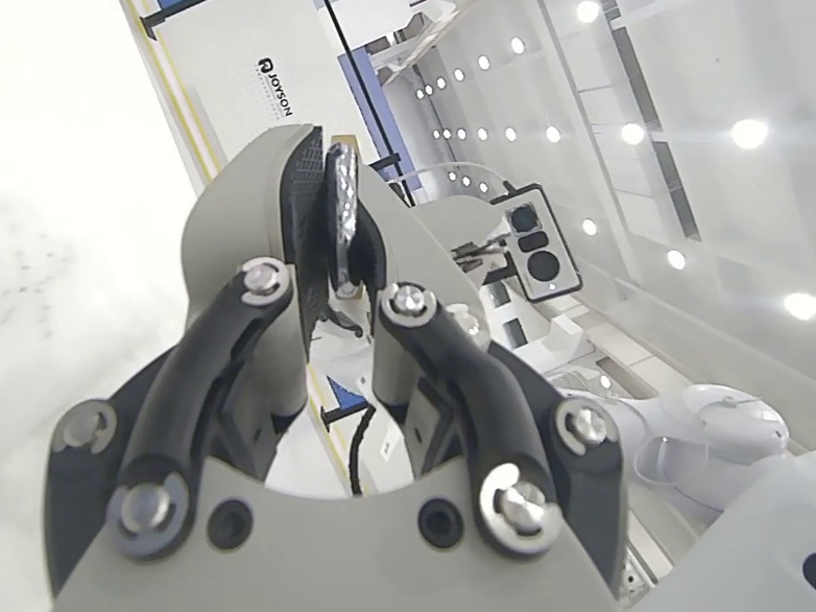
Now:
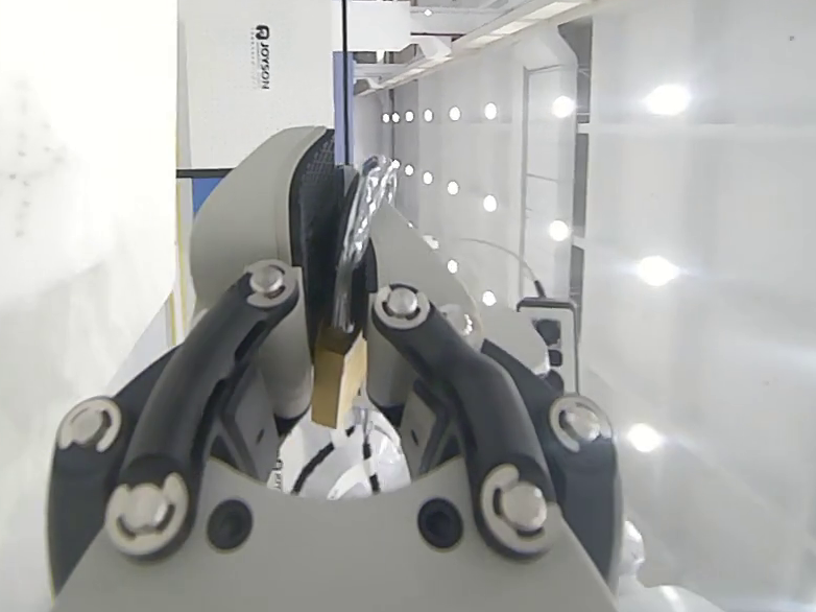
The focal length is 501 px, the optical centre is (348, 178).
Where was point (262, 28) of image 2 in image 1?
[264, 62]
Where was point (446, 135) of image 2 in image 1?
[483, 86]
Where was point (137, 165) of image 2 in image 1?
[155, 232]
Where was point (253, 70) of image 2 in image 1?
[271, 103]
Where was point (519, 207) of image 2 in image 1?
[583, 126]
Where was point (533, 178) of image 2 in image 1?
[586, 92]
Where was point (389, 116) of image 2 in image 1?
[422, 91]
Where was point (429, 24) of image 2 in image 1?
out of view
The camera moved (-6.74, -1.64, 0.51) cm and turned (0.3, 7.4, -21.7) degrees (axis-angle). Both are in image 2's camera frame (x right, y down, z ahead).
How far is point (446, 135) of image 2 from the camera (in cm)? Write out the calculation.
Match in image 1: (483, 86)
Lens distortion: small
Corrected for the turn = (483, 86) rotated by (-0.3, -7.4, 21.7) degrees = (440, 134)
Disparity in x = 440 - 446 = -6 px, too small to triangulate
Depth by eye ≈ 749.7 cm
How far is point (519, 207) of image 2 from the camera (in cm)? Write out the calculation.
Match in image 1: (583, 126)
Lens distortion: small
Corrected for the turn = (583, 126) rotated by (-0.3, -7.4, 21.7) degrees = (511, 205)
Disparity in x = 511 - 519 = -8 px, too small to triangulate
Depth by eye ≈ 640.7 cm
